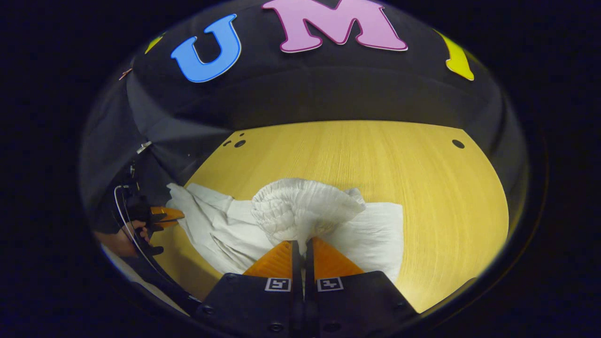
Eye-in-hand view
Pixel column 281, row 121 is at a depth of 0.51m.
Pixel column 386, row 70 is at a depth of 0.25m.
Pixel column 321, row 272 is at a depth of 0.07m.
